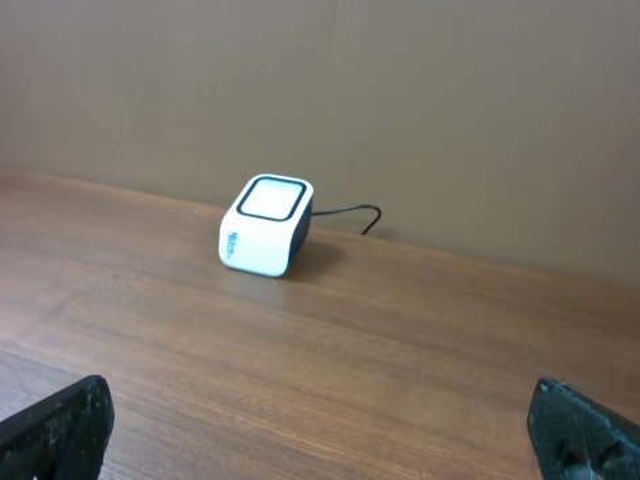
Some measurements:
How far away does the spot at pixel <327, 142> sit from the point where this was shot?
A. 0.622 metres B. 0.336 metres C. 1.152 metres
A
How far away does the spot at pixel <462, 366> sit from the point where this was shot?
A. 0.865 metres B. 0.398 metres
B
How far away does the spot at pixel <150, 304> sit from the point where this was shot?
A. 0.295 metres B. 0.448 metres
B
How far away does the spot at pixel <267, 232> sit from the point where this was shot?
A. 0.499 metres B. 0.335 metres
A
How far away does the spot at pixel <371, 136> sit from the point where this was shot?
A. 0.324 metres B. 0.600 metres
B
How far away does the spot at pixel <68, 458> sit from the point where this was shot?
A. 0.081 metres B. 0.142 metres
A
